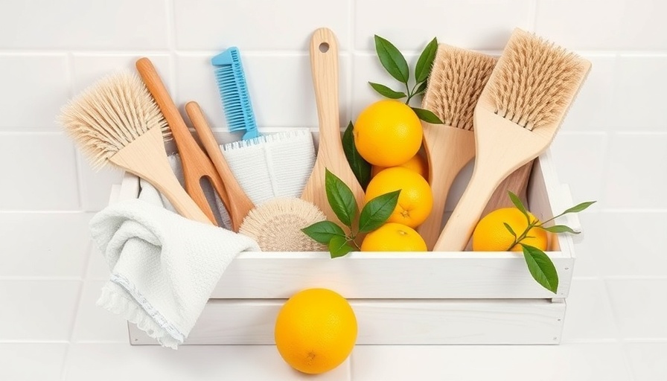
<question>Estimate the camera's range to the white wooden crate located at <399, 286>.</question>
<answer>About 1.114 m.</answer>
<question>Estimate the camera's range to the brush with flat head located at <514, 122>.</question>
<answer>About 1.184 m.</answer>
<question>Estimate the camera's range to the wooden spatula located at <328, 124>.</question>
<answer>About 1.226 m.</answer>
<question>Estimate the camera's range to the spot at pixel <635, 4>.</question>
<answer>About 1.209 m.</answer>
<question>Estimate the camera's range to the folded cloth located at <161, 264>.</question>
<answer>About 1.086 m.</answer>
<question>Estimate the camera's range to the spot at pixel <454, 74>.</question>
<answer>About 1.207 m.</answer>
